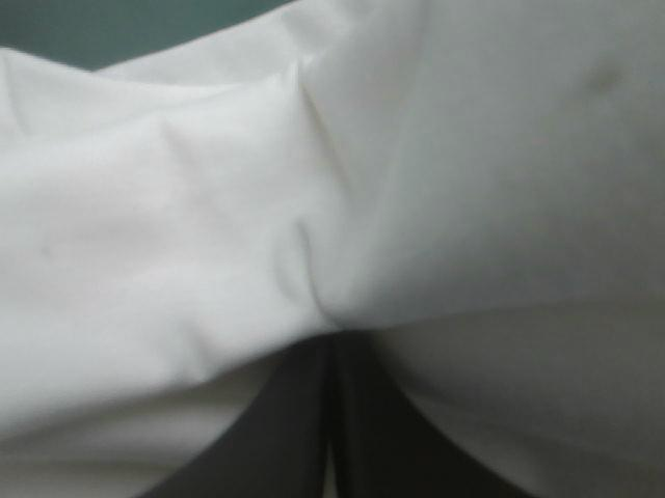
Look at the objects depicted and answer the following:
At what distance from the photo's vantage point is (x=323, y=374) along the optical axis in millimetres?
94

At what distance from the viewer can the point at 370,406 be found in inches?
3.20

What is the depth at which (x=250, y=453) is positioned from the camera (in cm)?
6.8

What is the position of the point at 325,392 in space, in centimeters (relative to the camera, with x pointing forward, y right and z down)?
(9.6, 0.0, 3.1)

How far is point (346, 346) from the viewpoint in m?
0.102

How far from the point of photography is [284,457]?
0.067m

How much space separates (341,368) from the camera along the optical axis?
0.309 feet

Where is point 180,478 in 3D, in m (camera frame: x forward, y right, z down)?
(0.062, -0.018, 0.031)

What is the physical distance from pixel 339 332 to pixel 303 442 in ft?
0.126

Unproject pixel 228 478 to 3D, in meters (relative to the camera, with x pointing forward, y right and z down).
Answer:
(0.062, -0.012, 0.031)

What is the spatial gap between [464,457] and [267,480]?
26 mm

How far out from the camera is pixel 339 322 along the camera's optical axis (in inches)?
4.41

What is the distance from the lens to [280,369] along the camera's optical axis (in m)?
0.093

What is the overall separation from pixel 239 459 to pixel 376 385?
0.095 ft

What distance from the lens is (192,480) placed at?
6.1 cm
